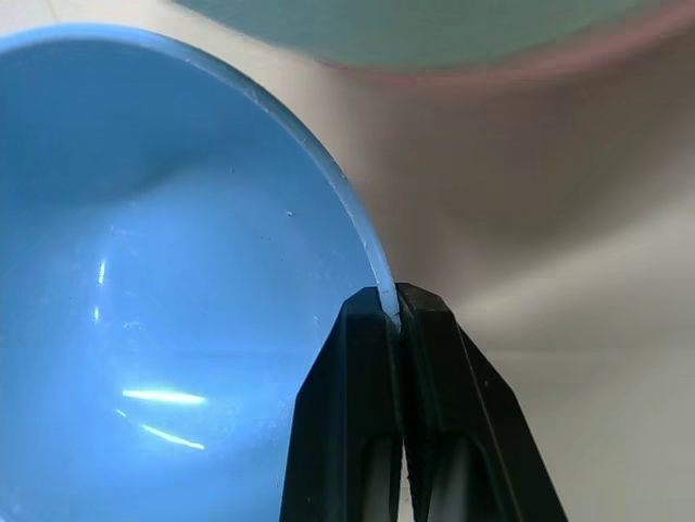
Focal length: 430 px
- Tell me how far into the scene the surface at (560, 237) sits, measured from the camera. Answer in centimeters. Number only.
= 11.8
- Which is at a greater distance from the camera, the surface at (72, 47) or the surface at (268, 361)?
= surface at (268, 361)
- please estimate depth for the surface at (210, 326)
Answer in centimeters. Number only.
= 13.6
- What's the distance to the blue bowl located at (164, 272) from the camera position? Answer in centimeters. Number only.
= 13.6
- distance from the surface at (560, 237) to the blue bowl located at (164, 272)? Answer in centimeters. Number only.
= 11.9
